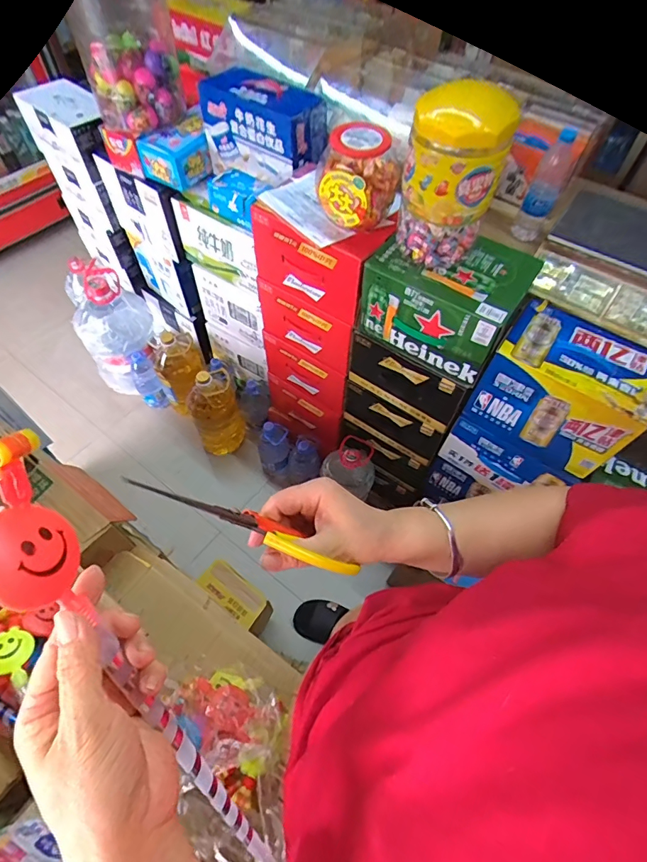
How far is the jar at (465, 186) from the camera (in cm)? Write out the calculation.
Edge pixels: (479, 78), (417, 264)
Real span ~ 32.3 cm
Span in the image = sqrt((479 - 417)**2 + (264 - 78)**2) = 196 px
Focal length ~ 440 px
Depth = focal length * real span / span in the image = 440 * 32.3 / 196 = 72.5 cm
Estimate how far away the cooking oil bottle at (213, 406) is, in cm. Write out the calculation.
Edge pixels: (203, 370), (228, 454)
Real span ~ 29.4 cm
Span in the image = sqrt((228 - 203)**2 + (454 - 370)**2) = 88 px
Depth = focal length * real span / span in the image = 440 * 29.4 / 88 = 147.0 cm
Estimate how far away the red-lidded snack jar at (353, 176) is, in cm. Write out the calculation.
Edge pixels: (356, 120), (356, 231)
Real span ~ 19.9 cm
Span in the image = 231 - 120 = 111 px
Depth = focal length * real span / span in the image = 440 * 19.9 / 111 = 78.9 cm
